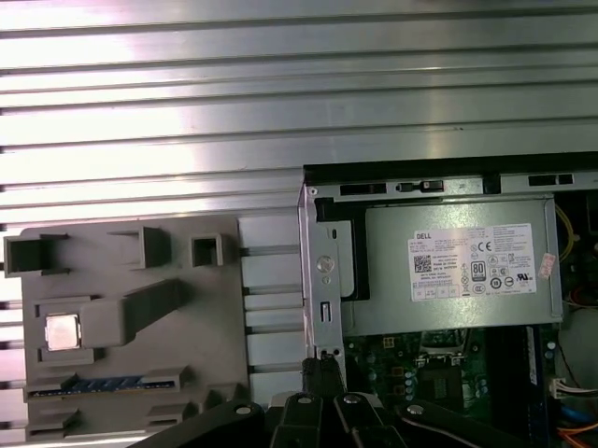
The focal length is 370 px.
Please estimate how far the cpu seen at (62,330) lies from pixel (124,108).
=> 9.1 in
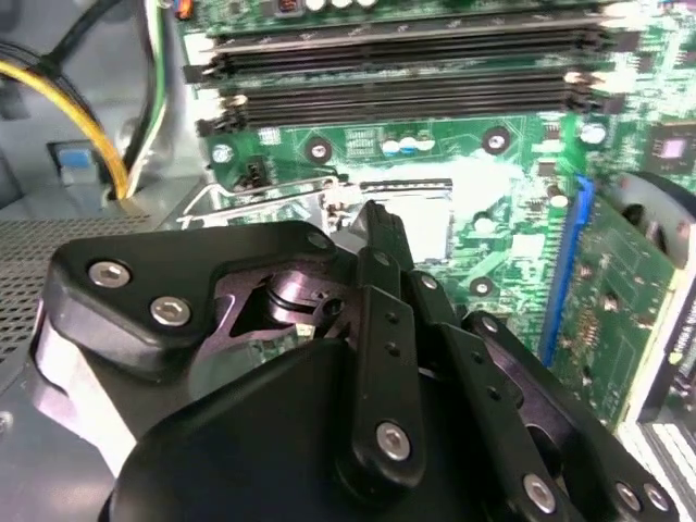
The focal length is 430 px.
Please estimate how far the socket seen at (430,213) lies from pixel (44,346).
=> 6.1 in
